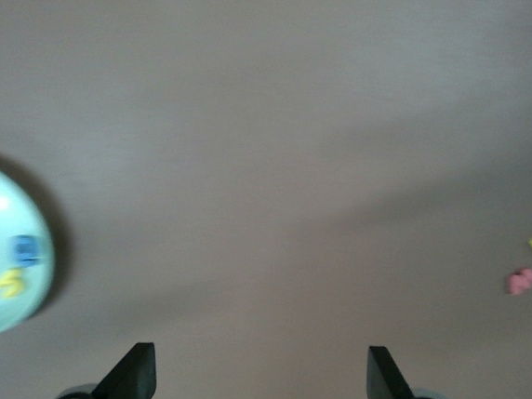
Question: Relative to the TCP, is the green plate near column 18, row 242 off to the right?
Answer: No.

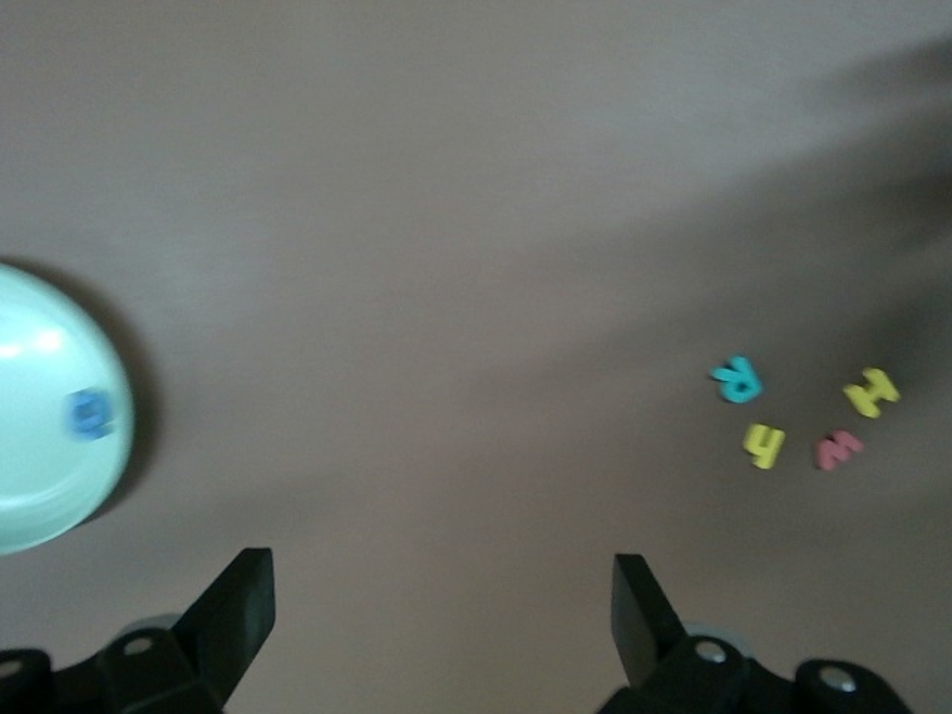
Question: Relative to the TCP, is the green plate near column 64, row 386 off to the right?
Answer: No.

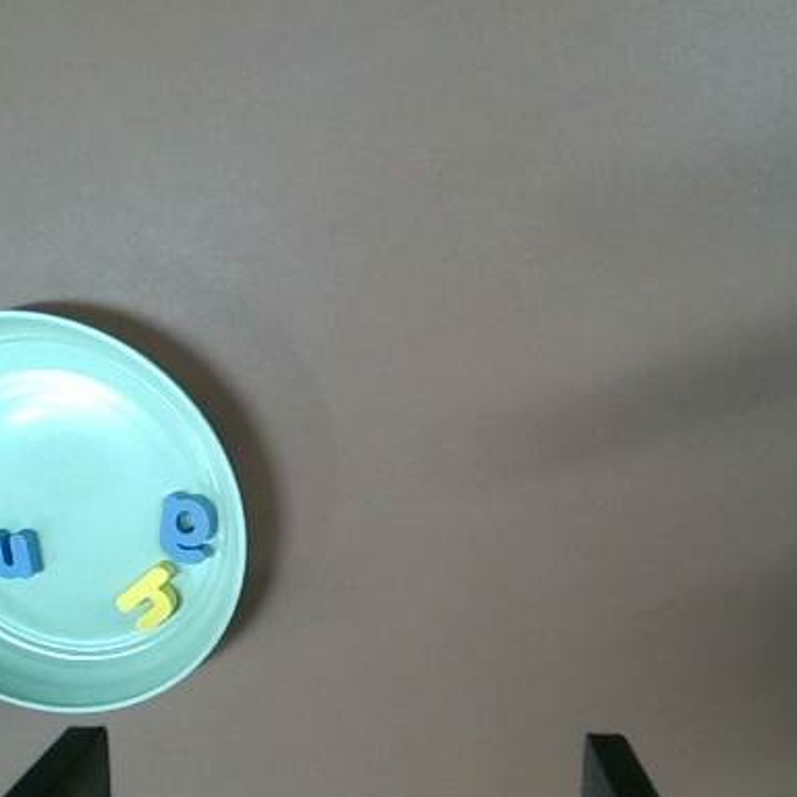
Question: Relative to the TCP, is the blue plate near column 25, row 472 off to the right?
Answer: No.

